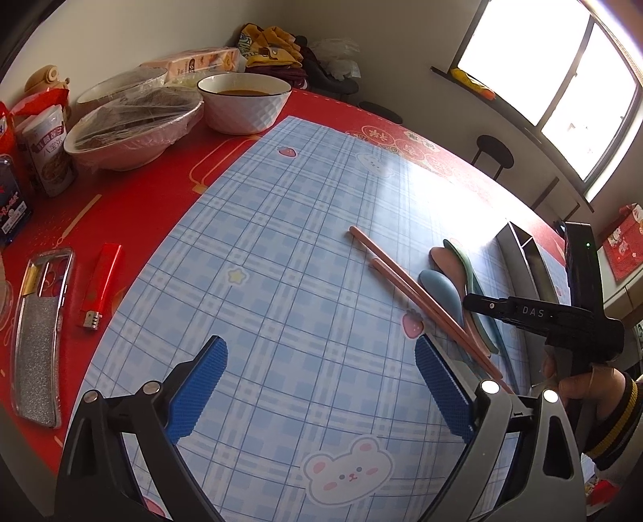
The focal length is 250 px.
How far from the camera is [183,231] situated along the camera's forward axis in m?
0.204

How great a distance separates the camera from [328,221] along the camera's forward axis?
0.847 feet

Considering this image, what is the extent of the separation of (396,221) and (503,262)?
0.212m

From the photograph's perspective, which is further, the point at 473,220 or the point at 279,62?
the point at 279,62

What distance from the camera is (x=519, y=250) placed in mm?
292

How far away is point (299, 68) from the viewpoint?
0.629 meters

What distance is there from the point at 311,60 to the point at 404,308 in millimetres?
995

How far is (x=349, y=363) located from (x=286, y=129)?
356mm

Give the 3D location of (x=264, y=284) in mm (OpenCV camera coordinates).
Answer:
(-45, 14, 198)

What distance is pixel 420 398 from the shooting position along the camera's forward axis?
0.569ft

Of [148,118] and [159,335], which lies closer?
[159,335]

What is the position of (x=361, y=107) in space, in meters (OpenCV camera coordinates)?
(0.192, -0.728, 0.948)

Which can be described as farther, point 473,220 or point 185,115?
point 473,220

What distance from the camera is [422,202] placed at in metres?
0.335

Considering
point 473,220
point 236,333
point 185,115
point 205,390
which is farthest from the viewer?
point 473,220

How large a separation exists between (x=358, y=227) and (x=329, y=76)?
91.5cm

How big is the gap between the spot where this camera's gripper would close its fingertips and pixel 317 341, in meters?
0.056

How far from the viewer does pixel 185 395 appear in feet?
0.221

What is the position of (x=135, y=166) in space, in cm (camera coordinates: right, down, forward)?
(-22.7, -12.4, 22.3)

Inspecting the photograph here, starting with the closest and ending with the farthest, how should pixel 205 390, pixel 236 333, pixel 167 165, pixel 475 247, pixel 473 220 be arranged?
pixel 205 390 < pixel 236 333 < pixel 167 165 < pixel 475 247 < pixel 473 220

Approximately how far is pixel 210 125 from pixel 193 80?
22.6 centimetres

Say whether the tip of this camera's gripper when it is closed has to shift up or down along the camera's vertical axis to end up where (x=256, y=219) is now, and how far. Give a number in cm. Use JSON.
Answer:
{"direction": "up", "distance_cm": 8.2}

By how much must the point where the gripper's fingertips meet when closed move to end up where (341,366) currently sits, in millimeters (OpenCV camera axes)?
(17, 40, 45)

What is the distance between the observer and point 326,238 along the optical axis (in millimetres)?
243

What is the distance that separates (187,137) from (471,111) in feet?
4.284

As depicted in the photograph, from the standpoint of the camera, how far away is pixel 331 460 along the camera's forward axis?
13.2cm

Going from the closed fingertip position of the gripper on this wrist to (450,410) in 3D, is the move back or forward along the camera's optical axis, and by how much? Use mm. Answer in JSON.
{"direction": "back", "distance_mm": 61}
